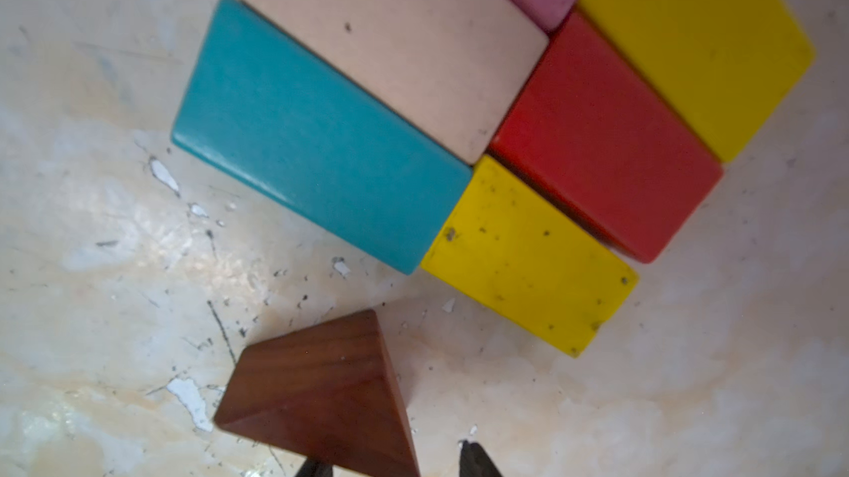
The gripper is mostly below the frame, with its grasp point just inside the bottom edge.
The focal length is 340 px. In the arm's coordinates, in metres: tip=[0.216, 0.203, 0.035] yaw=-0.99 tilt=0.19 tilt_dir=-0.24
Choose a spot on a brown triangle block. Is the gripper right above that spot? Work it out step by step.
Brown triangle block: pixel (311, 397)
Where the gripper would land: (396, 464)
Gap right in the image ≈ -0.020 m
Gap up in the image ≈ 0.028 m
Image right, in the arm's axes = (cos(yaw), sin(yaw)) = (cos(-0.99), sin(-0.99)) = (0.549, -0.836)
Image up, in the arm's axes = (-sin(yaw), cos(yaw)) = (0.836, 0.549)
Move = gap right * image right + gap up * image up = -0.020 * (0.549, -0.836) + 0.028 * (0.836, 0.549) = (0.012, 0.032) m
New position = tip + move = (0.216, 0.203) + (0.012, 0.032) = (0.228, 0.235) m
Distance to move = sqrt(0.012^2 + 0.032^2) = 0.034 m
Lined up (within 0.02 m)? 0.034 >= 0.02, so no
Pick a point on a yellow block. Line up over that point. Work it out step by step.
Yellow block: pixel (511, 252)
Where the gripper would land: (396, 464)
Gap right in the image ≈ 0.033 m
Gap up in the image ≈ 0.055 m
Image right, in the arm's axes = (cos(yaw), sin(yaw)) = (cos(-0.99), sin(-0.99)) = (0.549, -0.836)
Image up, in the arm's axes = (-sin(yaw), cos(yaw)) = (0.836, 0.549)
Move = gap right * image right + gap up * image up = 0.033 * (0.549, -0.836) + 0.055 * (0.836, 0.549) = (0.064, 0.003) m
New position = tip + move = (0.216, 0.203) + (0.064, 0.003) = (0.280, 0.206) m
Distance to move = sqrt(0.064^2 + 0.003^2) = 0.064 m
Lined up to begin with (within 0.02 m)? 0.064 >= 0.02, so no
